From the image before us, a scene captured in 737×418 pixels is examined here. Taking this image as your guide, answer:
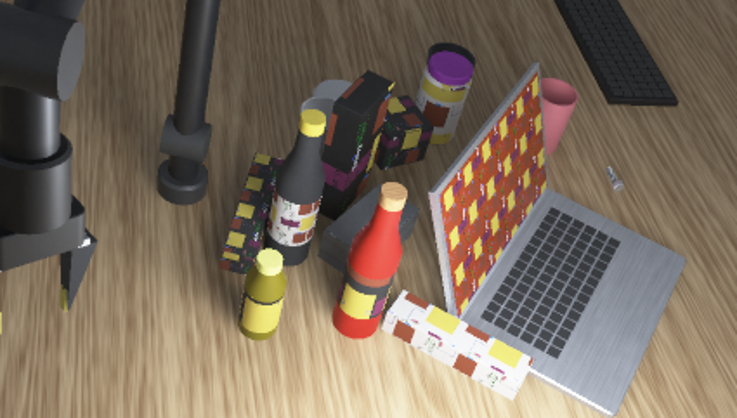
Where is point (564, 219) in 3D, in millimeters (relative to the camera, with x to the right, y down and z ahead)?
(285, 16, 1475)

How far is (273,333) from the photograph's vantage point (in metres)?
1.230

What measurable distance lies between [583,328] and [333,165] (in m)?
0.394

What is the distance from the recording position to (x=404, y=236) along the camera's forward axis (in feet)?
4.539

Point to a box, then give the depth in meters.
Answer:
(456,344), 1.235 meters

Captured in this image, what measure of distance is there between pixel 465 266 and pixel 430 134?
0.277 metres

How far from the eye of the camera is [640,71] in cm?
178.6

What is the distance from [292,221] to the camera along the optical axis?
126.0cm

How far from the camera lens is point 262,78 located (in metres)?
1.589

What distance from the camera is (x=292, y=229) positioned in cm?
127.1

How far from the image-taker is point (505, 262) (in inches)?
54.67

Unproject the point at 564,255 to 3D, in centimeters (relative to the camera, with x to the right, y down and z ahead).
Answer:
(27.5, 6.6, 142.1)

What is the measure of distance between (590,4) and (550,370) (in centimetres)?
89.2

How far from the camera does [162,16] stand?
5.422 feet
